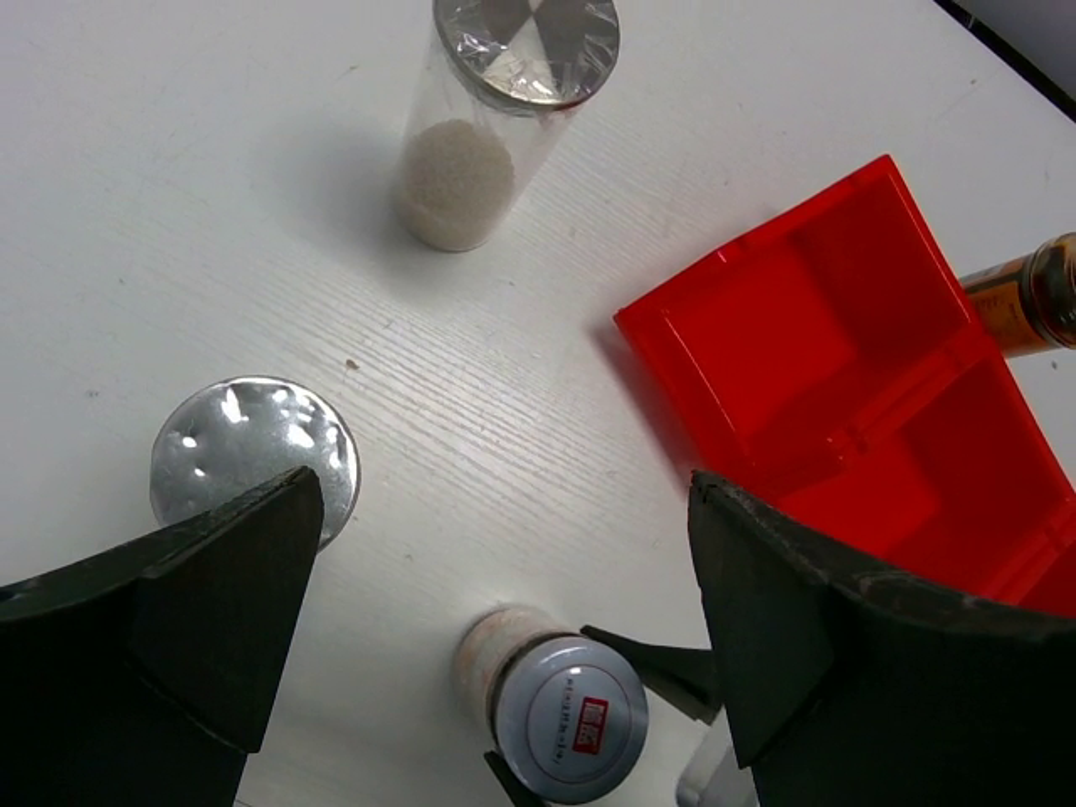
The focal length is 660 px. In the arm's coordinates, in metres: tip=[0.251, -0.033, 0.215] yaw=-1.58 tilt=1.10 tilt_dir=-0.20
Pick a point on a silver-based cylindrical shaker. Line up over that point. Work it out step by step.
Silver-based cylindrical shaker: at (559, 698)
Spot straight below the gripper: (379, 509)
Gap right in the image: about 0.058 m
Gap up in the image: about -0.074 m
Image right, in the arm's axes = (cos(yaw), sin(yaw)) = (cos(-1.58), sin(-1.58)) = (-0.009, -1.000)
Image up, in the arm's axes = (-sin(yaw), cos(yaw)) = (1.000, -0.009)
Move = gap right * image right + gap up * image up = 0.058 * (-0.009, -1.000) + (-0.074) * (1.000, -0.009) = (-0.075, -0.057) m
Goal = tip + move = (0.251, -0.033) + (-0.075, -0.057) = (0.176, -0.090) m
Length of the move = sqrt((-0.075)^2 + (-0.057)^2) = 0.094 m
Lined up before the move (within 0.02 m)? 0.094 >= 0.02, so no
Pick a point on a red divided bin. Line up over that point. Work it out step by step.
Red divided bin: at (824, 357)
Spot straight below the gripper: (379, 509)
Gap right in the image: about 0.284 m
Gap up in the image: about 0.103 m
Image right, in the arm's axes = (cos(yaw), sin(yaw)) = (cos(-1.58), sin(-1.58)) = (-0.009, -1.000)
Image up, in the arm's axes = (-sin(yaw), cos(yaw)) = (1.000, -0.009)
Move = gap right * image right + gap up * image up = 0.284 * (-0.009, -1.000) + 0.103 * (1.000, -0.009) = (0.100, -0.285) m
Goal = tip + move = (0.251, -0.033) + (0.100, -0.285) = (0.351, -0.318) m
Length of the move = sqrt(0.100^2 + (-0.285)^2) = 0.302 m
Lined up before the move (within 0.02 m)? 0.302 >= 0.02, so no
